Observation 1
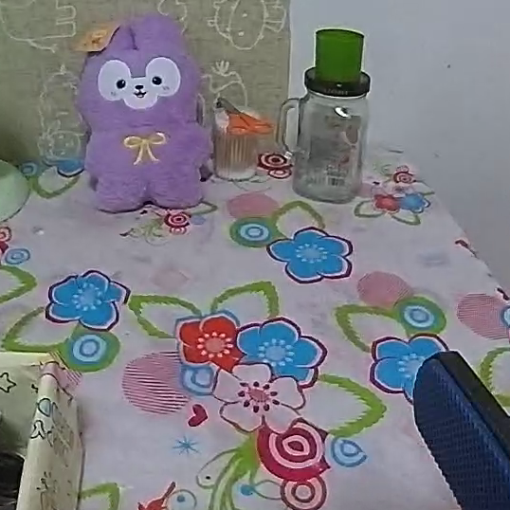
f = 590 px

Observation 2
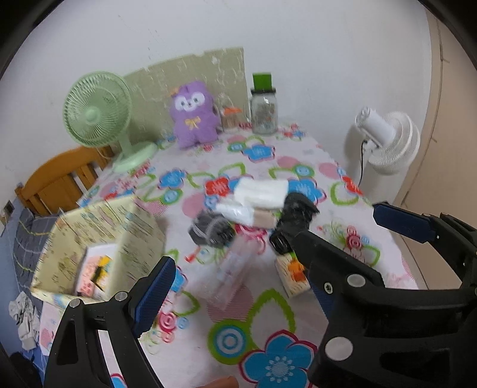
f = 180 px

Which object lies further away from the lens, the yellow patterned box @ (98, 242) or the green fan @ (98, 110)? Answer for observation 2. When the yellow patterned box @ (98, 242) and the green fan @ (98, 110) are compared by camera distance, the farther is the green fan.
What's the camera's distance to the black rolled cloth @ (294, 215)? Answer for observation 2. The z-distance from the camera to the black rolled cloth @ (294, 215) is 25.4 cm.
